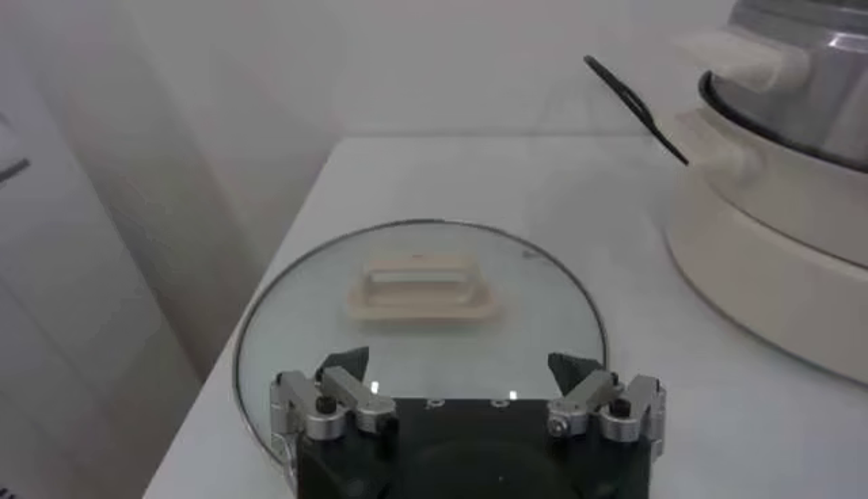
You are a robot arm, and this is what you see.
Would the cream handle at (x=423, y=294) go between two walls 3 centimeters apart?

no

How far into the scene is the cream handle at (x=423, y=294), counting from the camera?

33.0 centimeters

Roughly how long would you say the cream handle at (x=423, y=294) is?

10.5 centimeters

